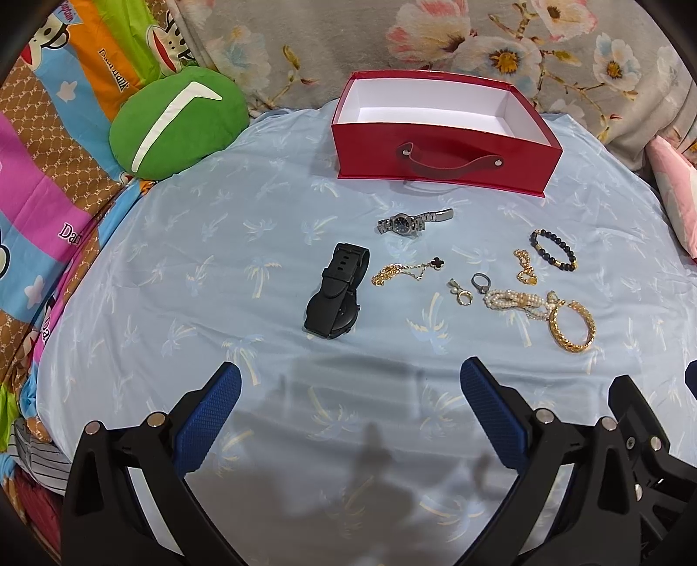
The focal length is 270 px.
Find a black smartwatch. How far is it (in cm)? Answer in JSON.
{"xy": [333, 296], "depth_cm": 22.3}
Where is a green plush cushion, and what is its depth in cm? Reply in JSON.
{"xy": [176, 124], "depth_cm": 44.2}
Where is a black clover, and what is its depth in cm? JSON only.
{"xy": [402, 271], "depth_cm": 26.4}
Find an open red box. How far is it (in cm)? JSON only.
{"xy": [439, 150], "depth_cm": 30.7}
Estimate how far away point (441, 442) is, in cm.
16.5
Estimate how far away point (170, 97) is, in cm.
41.3
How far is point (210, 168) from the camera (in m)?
0.473
